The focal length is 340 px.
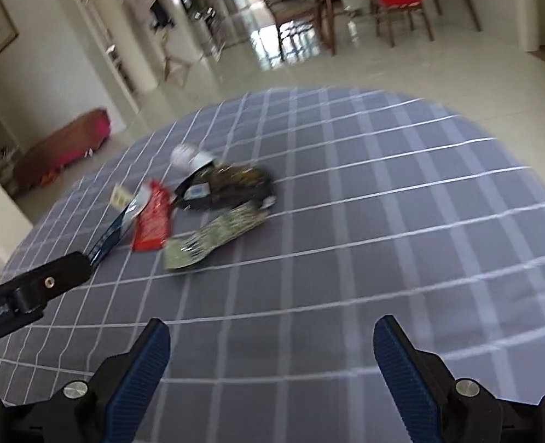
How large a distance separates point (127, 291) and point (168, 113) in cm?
282.3

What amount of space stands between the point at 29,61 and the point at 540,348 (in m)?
3.485

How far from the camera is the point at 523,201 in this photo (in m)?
0.152

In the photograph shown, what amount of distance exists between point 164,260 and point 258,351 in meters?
0.099

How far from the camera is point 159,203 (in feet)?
0.846

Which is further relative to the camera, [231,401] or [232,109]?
[232,109]

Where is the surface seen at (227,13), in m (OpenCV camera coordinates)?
(-0.671, -3.142, 4.382)

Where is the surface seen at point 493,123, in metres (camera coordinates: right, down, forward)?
(1.036, -0.470, 1.289)

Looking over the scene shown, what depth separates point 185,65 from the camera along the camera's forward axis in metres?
3.910

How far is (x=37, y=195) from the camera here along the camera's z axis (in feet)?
8.791

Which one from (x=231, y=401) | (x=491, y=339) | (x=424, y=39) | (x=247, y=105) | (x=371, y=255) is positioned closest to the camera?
(x=491, y=339)

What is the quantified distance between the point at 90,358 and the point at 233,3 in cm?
535.1

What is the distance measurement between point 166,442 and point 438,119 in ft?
0.898

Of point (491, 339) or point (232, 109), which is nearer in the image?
point (491, 339)

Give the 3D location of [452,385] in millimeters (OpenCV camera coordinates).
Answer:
(45, 41, 68)

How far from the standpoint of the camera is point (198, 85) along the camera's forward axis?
3.093 m

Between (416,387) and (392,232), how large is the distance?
0.355 feet

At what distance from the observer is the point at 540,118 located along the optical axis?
120.9 centimetres

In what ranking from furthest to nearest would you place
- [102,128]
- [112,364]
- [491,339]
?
1. [102,128]
2. [491,339]
3. [112,364]

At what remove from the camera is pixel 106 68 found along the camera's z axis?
8.742 feet

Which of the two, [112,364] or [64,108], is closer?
[112,364]

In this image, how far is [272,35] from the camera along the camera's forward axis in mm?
3595

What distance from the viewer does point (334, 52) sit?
252.7 centimetres
